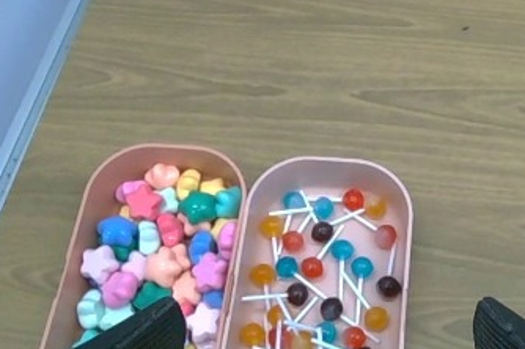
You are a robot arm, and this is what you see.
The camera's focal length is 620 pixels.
Give the lateral move that would center the gripper on the peach tray at column 321, row 176. [cm] 1.3 left
In the approach direction, what's the distance between the fingertips and the peach tray at column 321, row 176? [cm] Leave out the unit. 20.7
